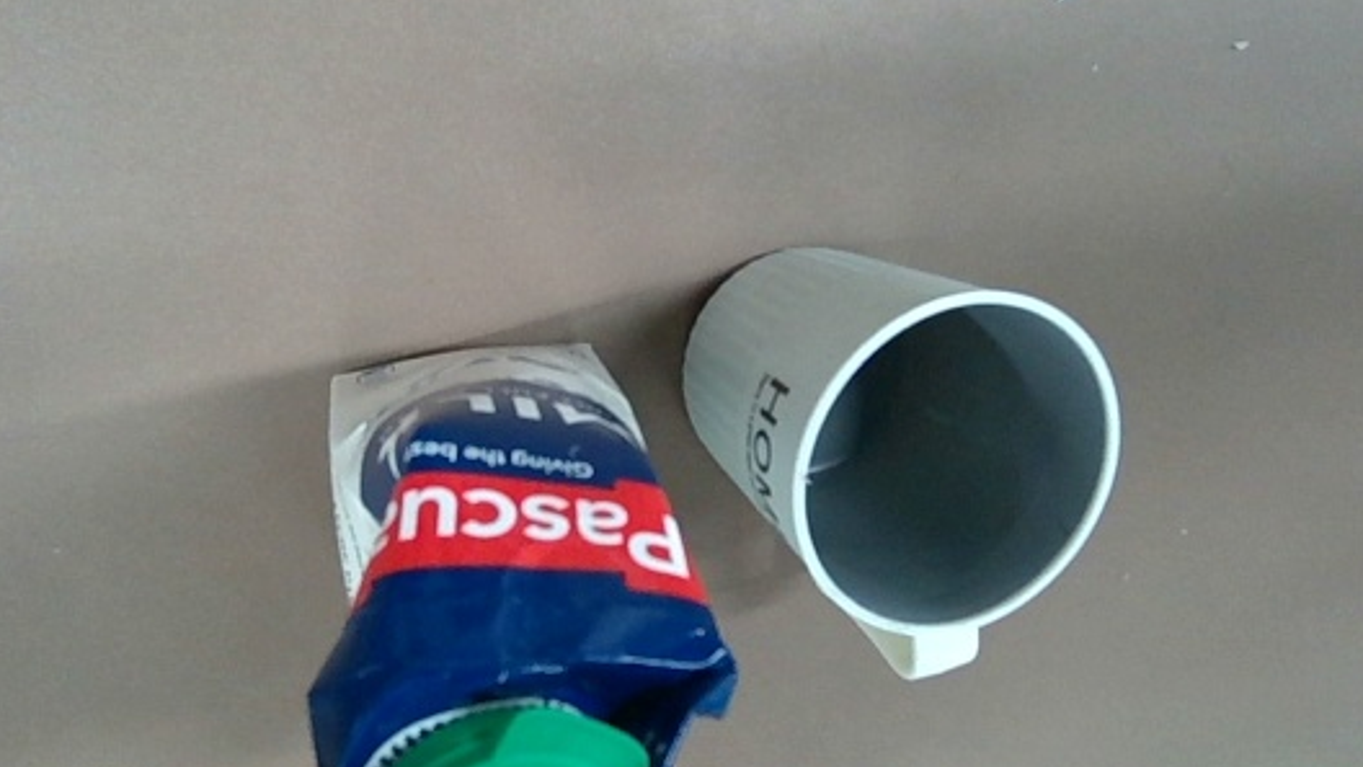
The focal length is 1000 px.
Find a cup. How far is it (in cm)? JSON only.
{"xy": [915, 422], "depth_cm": 30.5}
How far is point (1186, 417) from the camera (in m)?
0.354
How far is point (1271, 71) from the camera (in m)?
0.322
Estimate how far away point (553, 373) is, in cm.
24.2
